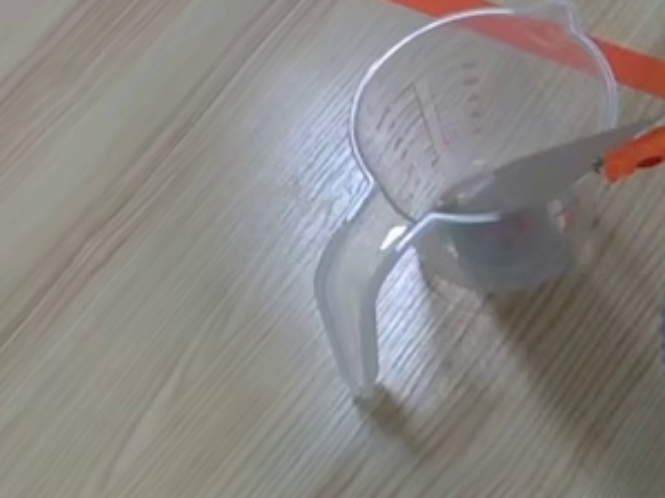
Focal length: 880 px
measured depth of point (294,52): 473 mm
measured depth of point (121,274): 427 mm
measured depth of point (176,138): 463 mm
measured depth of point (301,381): 376 mm
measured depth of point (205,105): 470 mm
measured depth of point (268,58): 476 mm
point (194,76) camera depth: 483 mm
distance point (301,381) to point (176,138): 161 mm
